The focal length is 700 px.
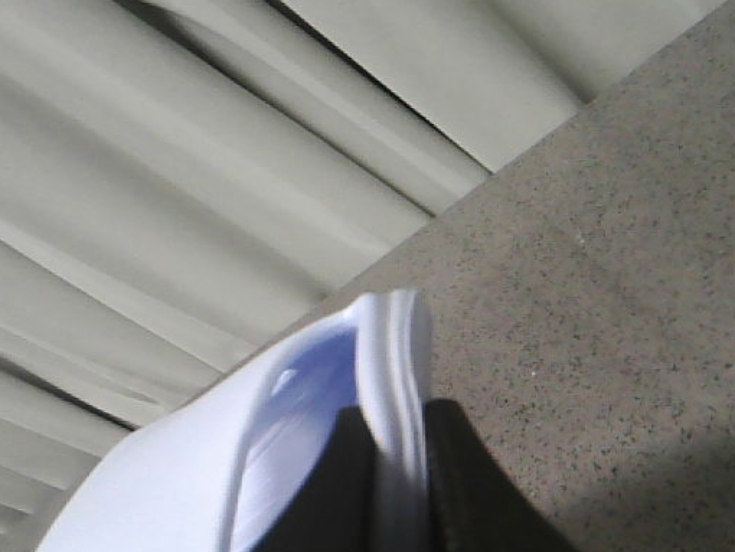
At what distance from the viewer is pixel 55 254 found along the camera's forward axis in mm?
774

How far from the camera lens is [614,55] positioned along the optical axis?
54.5cm

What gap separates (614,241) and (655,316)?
0.07 m

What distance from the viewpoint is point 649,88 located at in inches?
19.54

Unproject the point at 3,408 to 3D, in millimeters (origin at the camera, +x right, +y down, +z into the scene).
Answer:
(-512, 187, 1031)

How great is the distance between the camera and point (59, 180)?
70.0 centimetres

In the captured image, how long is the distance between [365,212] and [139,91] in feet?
0.73

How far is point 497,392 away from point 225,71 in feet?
1.19

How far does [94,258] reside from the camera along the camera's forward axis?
29.61 inches

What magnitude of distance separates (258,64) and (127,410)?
0.61m

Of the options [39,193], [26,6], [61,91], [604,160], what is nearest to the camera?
[604,160]

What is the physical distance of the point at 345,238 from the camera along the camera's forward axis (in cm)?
70.5

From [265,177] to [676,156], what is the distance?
36.5 cm

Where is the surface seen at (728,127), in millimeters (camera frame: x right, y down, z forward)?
(214, -88, 411)

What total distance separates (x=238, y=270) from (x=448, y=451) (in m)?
0.69

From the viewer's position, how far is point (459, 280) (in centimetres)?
57.0

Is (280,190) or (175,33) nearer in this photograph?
(175,33)

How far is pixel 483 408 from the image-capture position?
45.8cm

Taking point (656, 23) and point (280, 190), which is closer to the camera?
point (656, 23)

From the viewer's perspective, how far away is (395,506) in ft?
0.29

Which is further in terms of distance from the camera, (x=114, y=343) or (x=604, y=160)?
(x=114, y=343)

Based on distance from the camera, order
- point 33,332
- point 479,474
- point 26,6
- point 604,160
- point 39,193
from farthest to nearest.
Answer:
point 33,332 > point 39,193 > point 26,6 > point 604,160 > point 479,474

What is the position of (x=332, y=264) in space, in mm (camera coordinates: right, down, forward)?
(-37, -12, 751)
